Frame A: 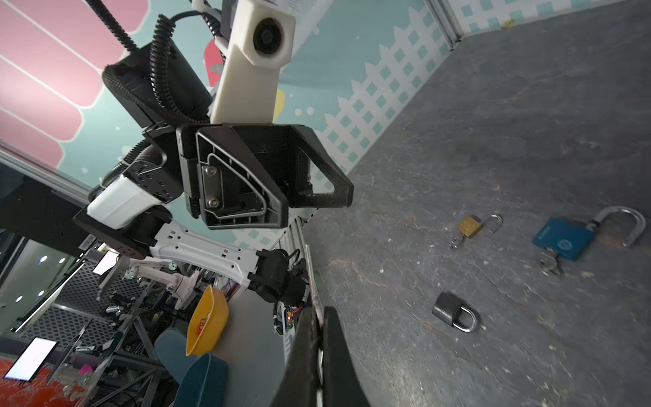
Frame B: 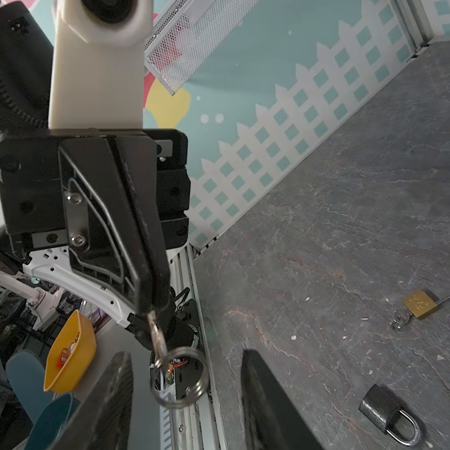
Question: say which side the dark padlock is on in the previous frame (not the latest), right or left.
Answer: right

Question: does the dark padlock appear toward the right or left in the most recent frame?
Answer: right

